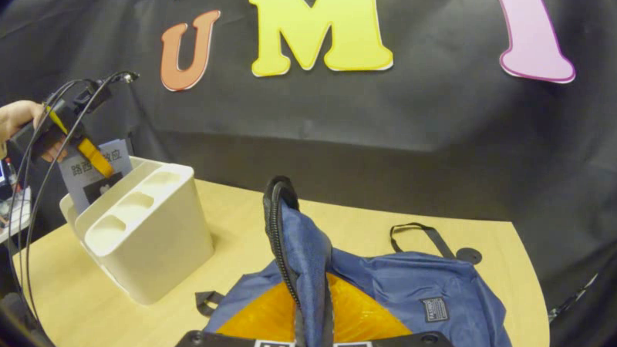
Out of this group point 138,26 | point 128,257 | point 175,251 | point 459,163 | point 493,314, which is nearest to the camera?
point 493,314

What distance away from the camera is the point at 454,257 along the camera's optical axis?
0.401 meters

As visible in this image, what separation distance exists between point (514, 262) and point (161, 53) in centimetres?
121.4

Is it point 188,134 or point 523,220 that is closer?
point 523,220

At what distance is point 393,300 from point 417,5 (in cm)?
62.0

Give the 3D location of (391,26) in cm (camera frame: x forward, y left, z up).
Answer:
(42.8, -17.1, 35.1)

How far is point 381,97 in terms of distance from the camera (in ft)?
1.624

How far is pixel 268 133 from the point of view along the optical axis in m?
0.647

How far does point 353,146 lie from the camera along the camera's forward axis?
559mm

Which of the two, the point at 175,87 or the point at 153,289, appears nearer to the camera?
the point at 153,289

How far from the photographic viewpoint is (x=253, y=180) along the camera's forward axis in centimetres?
73.6

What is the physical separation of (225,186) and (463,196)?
0.690 meters

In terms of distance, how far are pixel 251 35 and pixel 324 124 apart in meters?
0.345

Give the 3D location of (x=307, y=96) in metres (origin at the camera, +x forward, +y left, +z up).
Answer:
(0.567, 0.002, 0.205)

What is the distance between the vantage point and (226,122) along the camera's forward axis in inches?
27.60

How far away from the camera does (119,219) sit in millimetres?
319

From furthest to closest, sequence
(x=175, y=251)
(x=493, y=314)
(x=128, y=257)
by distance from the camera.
1. (x=175, y=251)
2. (x=128, y=257)
3. (x=493, y=314)

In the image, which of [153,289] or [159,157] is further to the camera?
[159,157]

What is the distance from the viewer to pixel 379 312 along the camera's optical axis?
0.091m

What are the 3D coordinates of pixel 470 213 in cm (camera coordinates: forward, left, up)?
(50.7, -38.6, -10.4)

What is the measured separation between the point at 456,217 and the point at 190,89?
0.864 m

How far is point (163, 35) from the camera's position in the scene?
66.6 centimetres

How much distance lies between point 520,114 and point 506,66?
0.381 feet
